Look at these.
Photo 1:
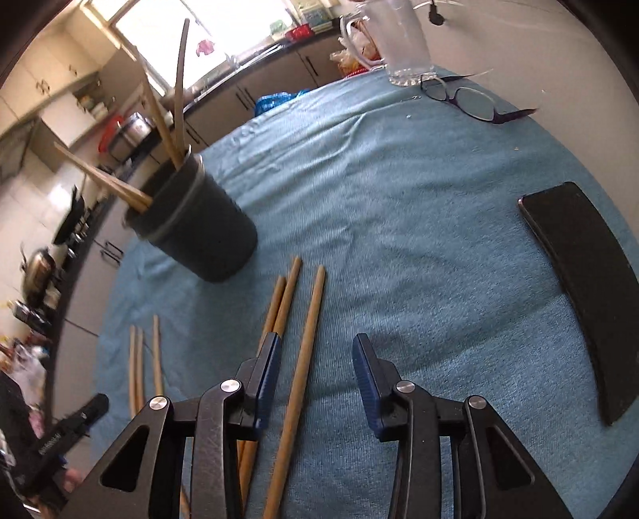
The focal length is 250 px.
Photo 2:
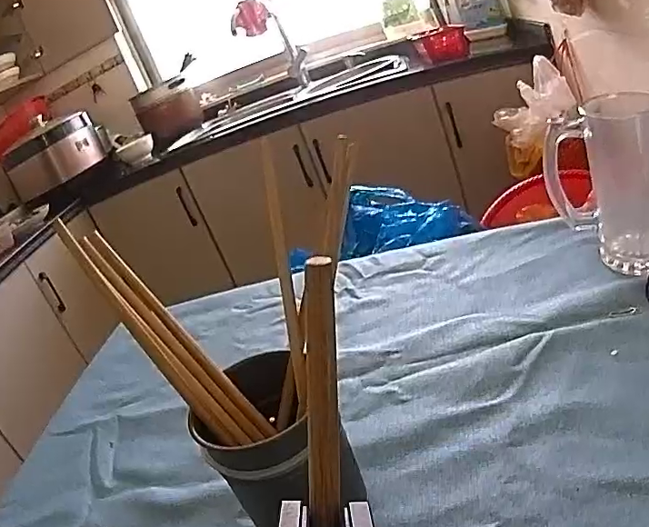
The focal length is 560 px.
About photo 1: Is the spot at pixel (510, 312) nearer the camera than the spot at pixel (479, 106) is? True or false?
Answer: true
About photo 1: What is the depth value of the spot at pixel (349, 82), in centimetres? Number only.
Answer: 34.2
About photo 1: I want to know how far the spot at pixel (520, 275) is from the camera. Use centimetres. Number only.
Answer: 10.7
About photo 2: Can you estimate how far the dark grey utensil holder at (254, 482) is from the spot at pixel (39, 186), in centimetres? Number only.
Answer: 162.8
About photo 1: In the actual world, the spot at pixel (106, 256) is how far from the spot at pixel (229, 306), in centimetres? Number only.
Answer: 108.1
